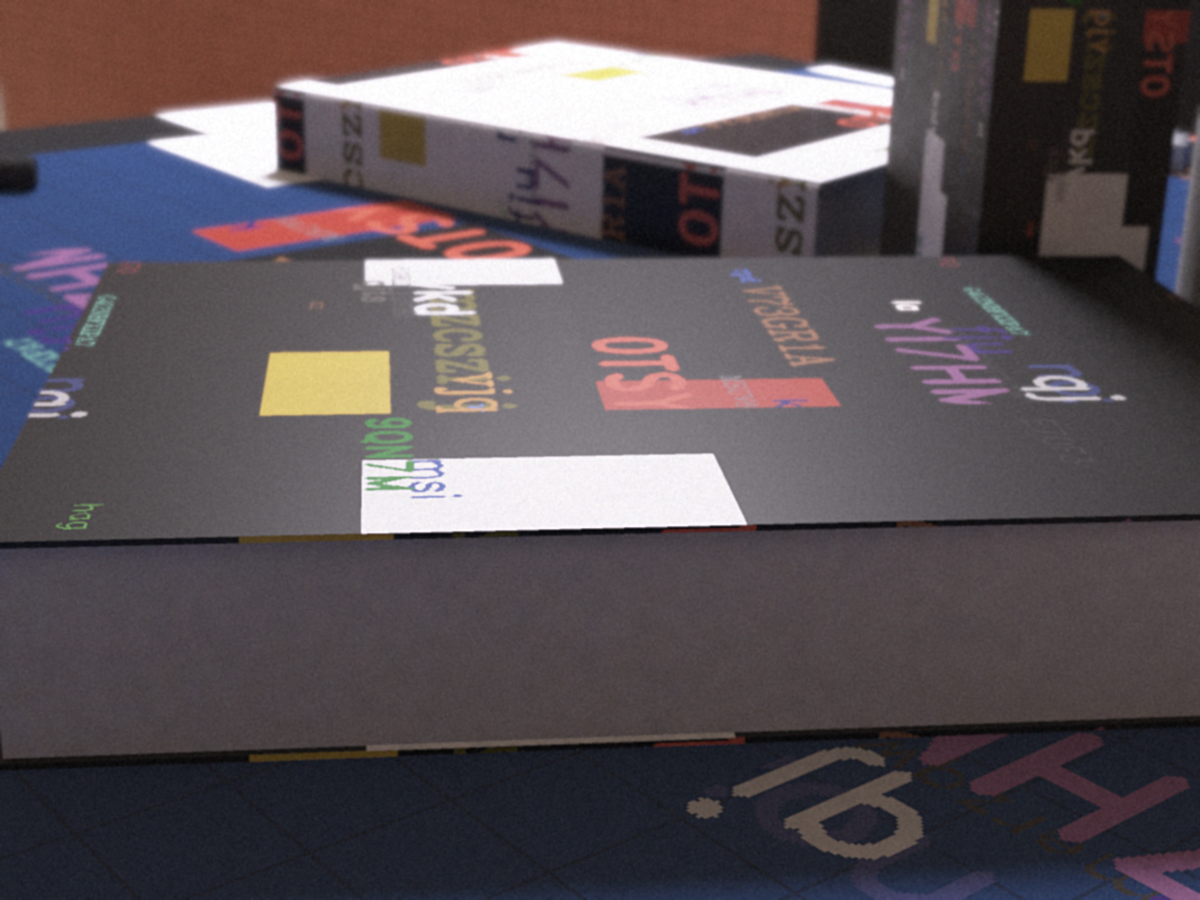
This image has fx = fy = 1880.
Question: What's the straight distance from the spot at pixel [380, 135] over to the book at [609, 148]? Give it in cm.
Answer: 8.9

Question: Depth estimate for the book at [609, 148], please. Give it in cm.
Answer: 52.0

Question: Range to the spot at pixel [1086, 247]? Give it in cm.
Answer: 40.8

